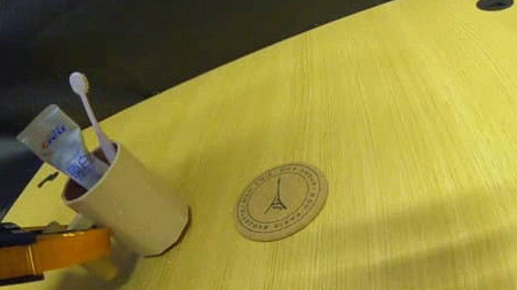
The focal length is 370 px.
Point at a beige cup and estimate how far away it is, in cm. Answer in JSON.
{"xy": [130, 202], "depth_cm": 30.0}
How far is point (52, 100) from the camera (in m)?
0.739
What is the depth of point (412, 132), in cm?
29.6
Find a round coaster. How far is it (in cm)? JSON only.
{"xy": [283, 198], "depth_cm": 31.5}
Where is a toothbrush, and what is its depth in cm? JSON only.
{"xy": [110, 153], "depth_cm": 30.6}
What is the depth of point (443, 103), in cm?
29.9
